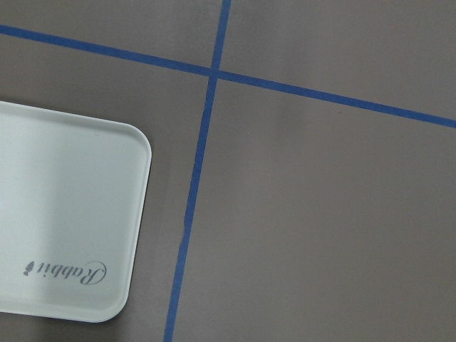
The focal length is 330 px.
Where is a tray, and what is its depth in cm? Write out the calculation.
Position in the image: (75, 170)
Edge pixels: (53, 317), (77, 116)
Span in pixels = sqrt((77 - 53)^2 + (317 - 116)^2) = 202 px
Actual span: about 22.9 cm
Depth = focal length * actual span / span in pixels = 330 * 22.9 / 202 = 37.4 cm
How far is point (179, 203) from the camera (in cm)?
39.0
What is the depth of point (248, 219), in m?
0.400
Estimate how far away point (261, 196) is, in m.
0.402
